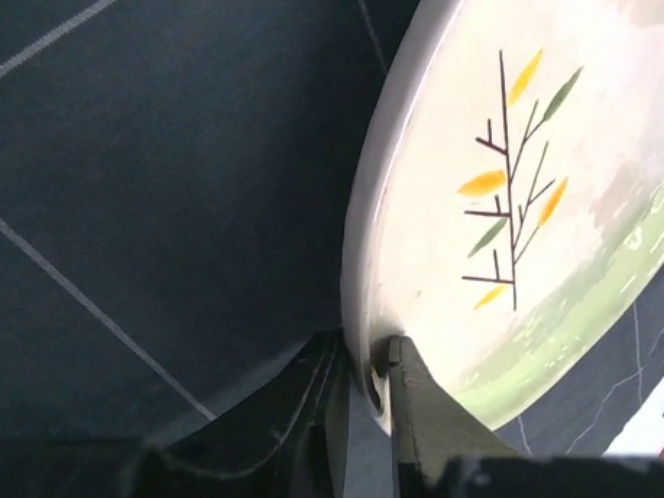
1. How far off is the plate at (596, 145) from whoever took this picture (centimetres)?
~17.8 centimetres
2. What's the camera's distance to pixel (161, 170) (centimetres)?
~11.3 centimetres
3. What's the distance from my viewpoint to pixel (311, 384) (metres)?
~0.101 metres
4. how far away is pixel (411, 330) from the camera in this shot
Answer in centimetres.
~15.0 centimetres
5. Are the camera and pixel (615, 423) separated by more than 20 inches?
No
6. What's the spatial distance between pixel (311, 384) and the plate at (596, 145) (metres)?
~0.131 metres
